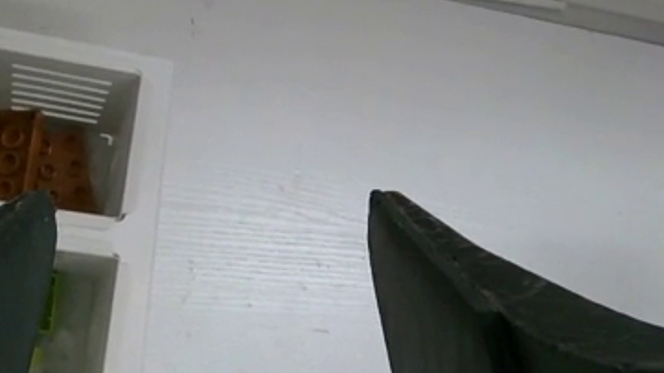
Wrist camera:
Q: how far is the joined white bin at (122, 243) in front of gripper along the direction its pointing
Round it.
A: Roughly 9 centimetres.
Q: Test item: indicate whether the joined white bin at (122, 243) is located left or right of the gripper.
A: The answer is left.
